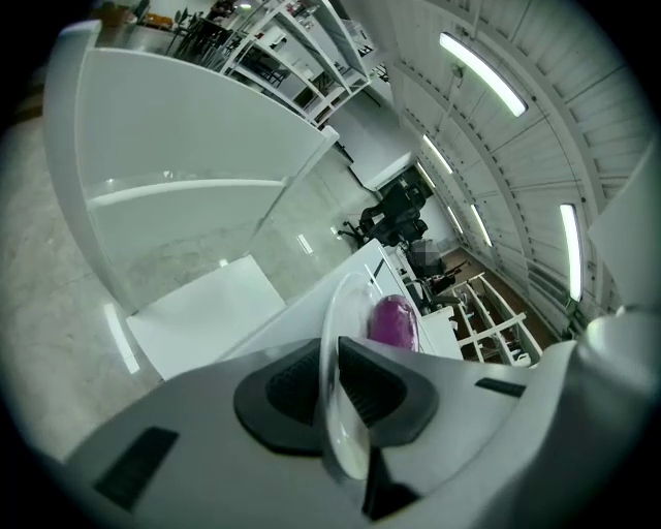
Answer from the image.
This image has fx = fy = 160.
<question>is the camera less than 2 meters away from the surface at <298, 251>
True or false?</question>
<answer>true</answer>
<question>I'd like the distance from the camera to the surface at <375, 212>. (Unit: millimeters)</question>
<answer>About 1837 millimeters from the camera.</answer>
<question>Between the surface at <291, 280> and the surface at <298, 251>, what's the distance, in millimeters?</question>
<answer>I get 290 millimeters.</answer>
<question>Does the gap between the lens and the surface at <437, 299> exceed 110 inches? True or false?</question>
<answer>false</answer>
